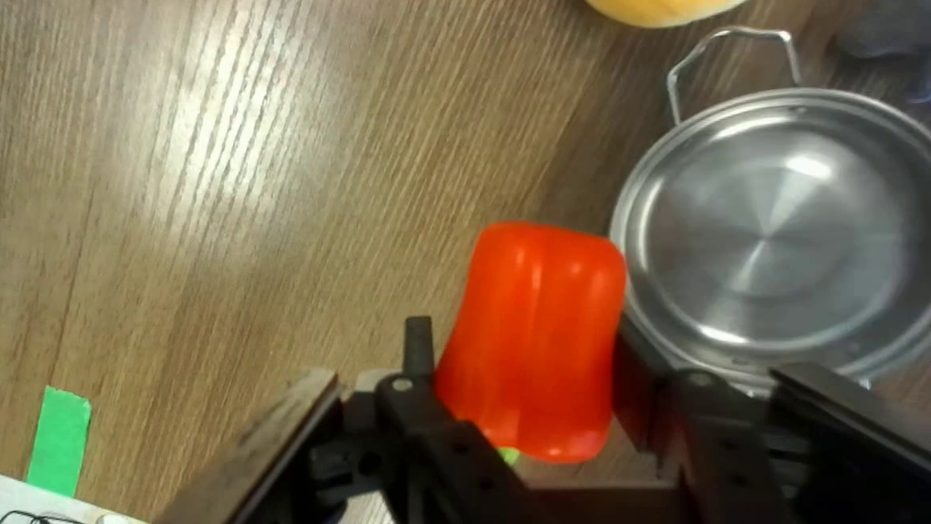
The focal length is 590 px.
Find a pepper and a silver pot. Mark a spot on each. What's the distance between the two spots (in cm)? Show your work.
Pepper: at (537, 321), depth ≈ 14.8 cm
Silver pot: at (770, 240), depth ≈ 23.5 cm
Difference across the image ≈ 11.4 cm
Depth difference = 23.5 - 14.8 = 8.7 cm
Straight-line distance = √(difference across the image² + depth difference²) = √(11.4² + 8.7²) = 14.3 cm
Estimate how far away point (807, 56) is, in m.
0.212
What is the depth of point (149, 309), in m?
0.256
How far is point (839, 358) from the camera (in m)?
0.241
